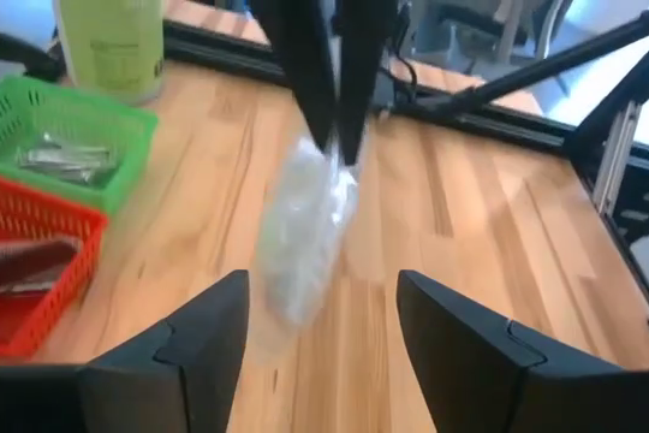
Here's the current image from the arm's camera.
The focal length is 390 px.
Q: To open up space between the gripper and the green tray near [23, 107], which way should the gripper move sideways?
A: Right.
Q: In the wrist camera image, does the white soft packet near [309, 211] need to be moved right or left to be at the green tray near [23, 107]?
A: Left.
Q: Suppose the green tray near [23, 107] doesn't move. Would the white soft packet near [309, 211] have to travel farther from the camera or closer to the camera to reach it?
A: Farther.
Q: Compared to the white soft packet near [309, 211], which way vertically is the green tray near [23, 107] in the image, down or up?
A: Up.
